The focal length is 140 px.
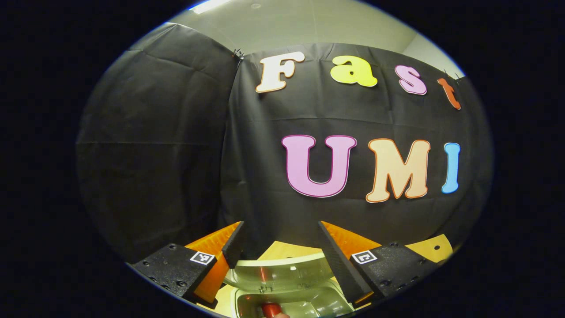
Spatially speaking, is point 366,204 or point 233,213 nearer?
point 366,204

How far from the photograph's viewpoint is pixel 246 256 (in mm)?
765

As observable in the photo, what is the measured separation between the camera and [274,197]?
2.076 ft

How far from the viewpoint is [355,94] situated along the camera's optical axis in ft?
1.59

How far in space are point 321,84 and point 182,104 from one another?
1.964 ft

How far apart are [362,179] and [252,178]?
499mm

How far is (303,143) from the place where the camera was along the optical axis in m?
0.57

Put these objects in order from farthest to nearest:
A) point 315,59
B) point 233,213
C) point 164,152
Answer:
point 233,213
point 315,59
point 164,152

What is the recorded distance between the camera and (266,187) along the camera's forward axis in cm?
64.3

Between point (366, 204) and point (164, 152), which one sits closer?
point (164, 152)

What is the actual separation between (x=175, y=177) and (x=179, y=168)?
4.4 cm

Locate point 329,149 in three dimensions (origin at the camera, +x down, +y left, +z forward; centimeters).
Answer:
(-5.2, -19.1, 53.8)

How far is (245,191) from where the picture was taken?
2.243 feet

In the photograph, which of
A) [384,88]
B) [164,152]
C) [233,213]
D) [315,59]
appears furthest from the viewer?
[233,213]

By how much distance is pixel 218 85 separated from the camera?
56.0cm

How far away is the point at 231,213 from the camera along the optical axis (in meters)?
0.72

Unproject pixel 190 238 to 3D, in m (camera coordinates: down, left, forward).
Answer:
(0.394, 0.409, 0.428)

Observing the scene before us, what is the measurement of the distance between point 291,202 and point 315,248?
1.061 ft

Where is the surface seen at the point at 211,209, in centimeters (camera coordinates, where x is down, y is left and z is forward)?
(28.2, 36.1, 60.7)

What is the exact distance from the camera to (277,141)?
61.0 centimetres

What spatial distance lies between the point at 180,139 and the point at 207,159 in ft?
0.60

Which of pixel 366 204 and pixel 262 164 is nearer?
pixel 366 204

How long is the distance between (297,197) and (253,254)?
619 mm
